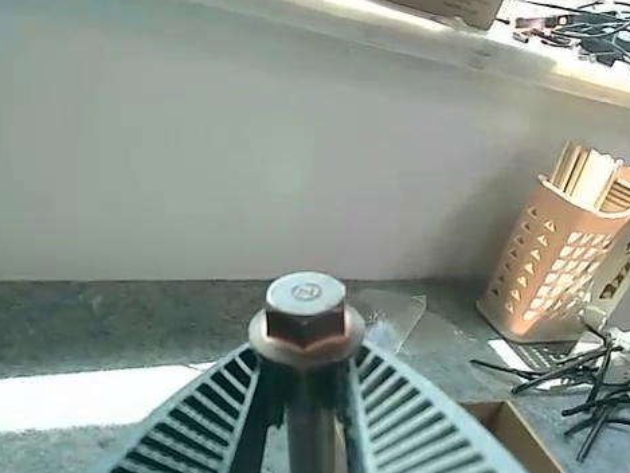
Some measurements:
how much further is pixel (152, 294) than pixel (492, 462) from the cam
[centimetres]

42.8 cm.

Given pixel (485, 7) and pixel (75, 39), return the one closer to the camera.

Pixel (75, 39).

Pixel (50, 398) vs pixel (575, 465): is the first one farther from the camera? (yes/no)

No.

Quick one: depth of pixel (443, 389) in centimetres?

51.6 cm.

